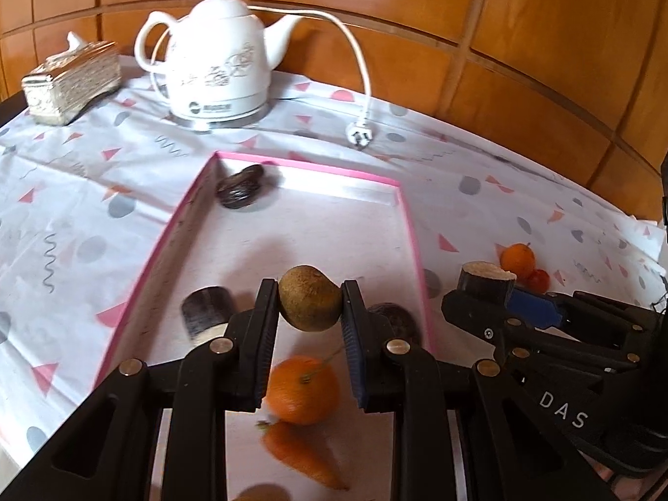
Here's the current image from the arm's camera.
- The shallow pink-rimmed tray at pixel x=407, y=220 stays where it is. Does the dark wrinkled date-like fruit at pixel x=240, y=187 need to be moved left or right to reach it?
- right
- Across the image, toward the dark wrinkled date-like fruit at pixel x=240, y=187, which way does the gold tissue box at pixel x=71, y=85 need to go? Left or right?
- right
- In this photo, with respect to the white kettle, does the shallow pink-rimmed tray at pixel x=407, y=220 appear left or right?
- right
- Against the dark wrinkled date-like fruit at pixel x=240, y=187, is the brown kiwi-like fruit at pixel x=310, y=303 nearer to or farther from the camera? Reply closer or farther.
- closer
- Is the dark wrinkled date-like fruit at pixel x=240, y=187 too broad to fit between fingers with a 4.4 cm opening?
- no
- Image-space vertical direction needed to move the white kettle onto the brown kiwi-like fruit at pixel x=310, y=303: up or down?
- down
- If the shallow pink-rimmed tray at pixel x=407, y=220 stays put, which way does the carrot go to reach it, right or left?
- right
- Moving the brown kiwi-like fruit at pixel x=310, y=303 horizontally to reach the gold tissue box at pixel x=71, y=85: right or left?
- left
